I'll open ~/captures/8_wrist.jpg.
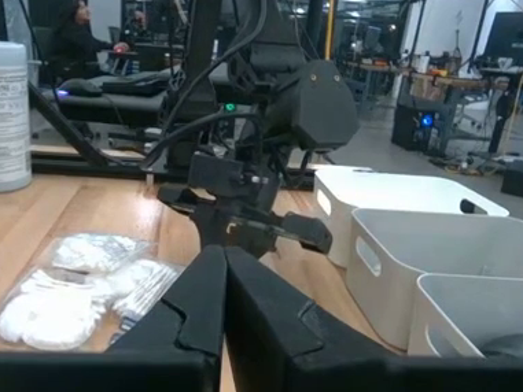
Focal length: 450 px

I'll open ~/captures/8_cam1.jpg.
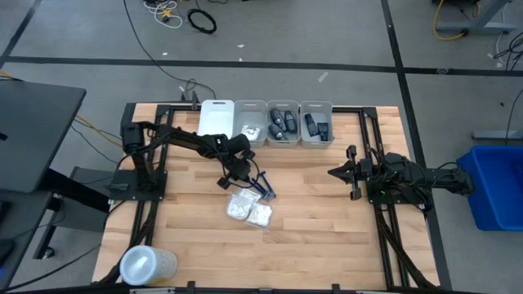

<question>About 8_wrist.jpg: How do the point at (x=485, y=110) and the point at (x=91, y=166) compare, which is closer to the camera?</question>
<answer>Going with the point at (x=91, y=166).</answer>
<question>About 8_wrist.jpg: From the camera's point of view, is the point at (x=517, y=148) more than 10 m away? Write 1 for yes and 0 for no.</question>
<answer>0</answer>
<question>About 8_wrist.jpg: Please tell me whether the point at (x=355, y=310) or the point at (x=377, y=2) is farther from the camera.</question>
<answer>It's the point at (x=377, y=2).</answer>
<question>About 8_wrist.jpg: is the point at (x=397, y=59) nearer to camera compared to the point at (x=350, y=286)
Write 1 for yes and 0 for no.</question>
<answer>0</answer>
